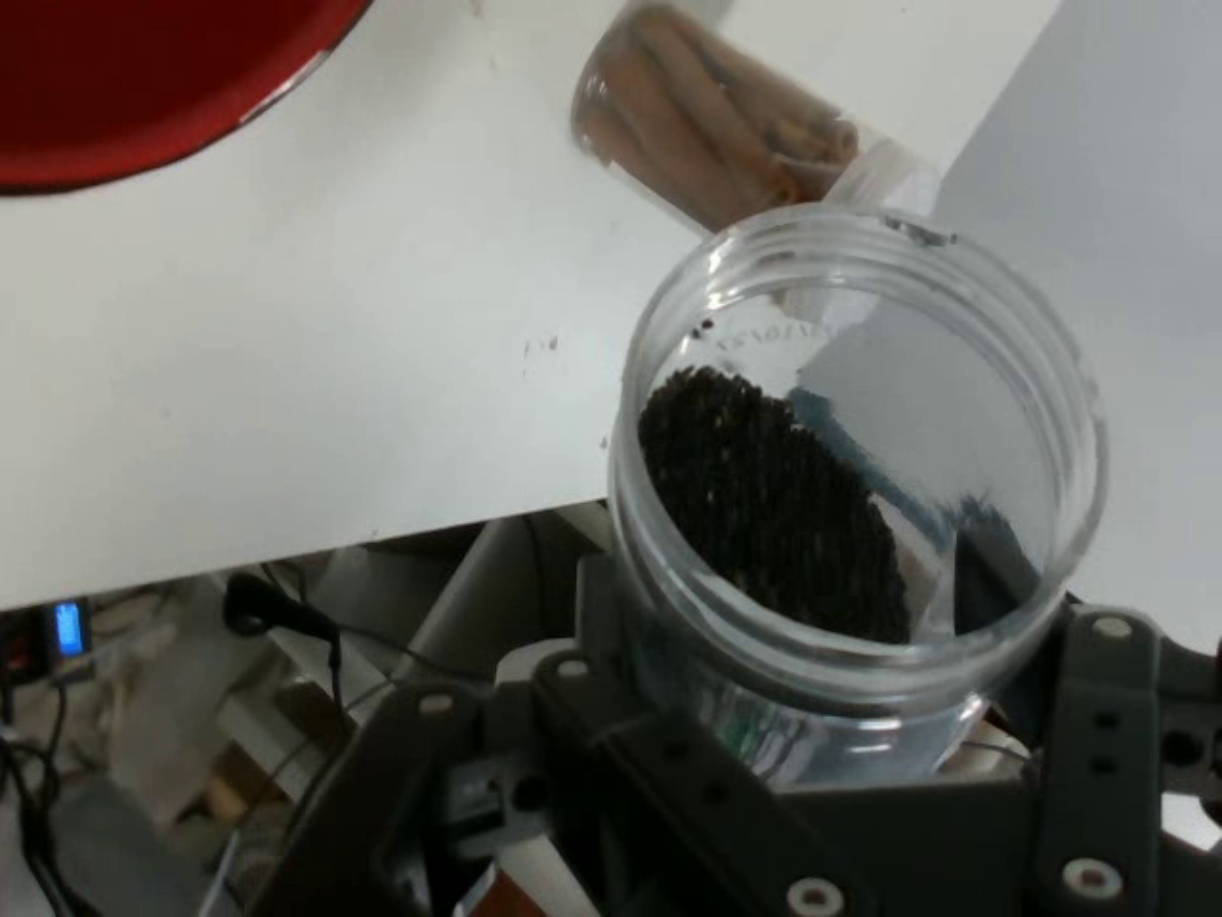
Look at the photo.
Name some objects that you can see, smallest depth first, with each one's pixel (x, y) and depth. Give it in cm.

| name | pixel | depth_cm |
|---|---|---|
| red plate | [92, 90] | 21.2 |
| cinnamon stick jar | [697, 121] | 39.6 |

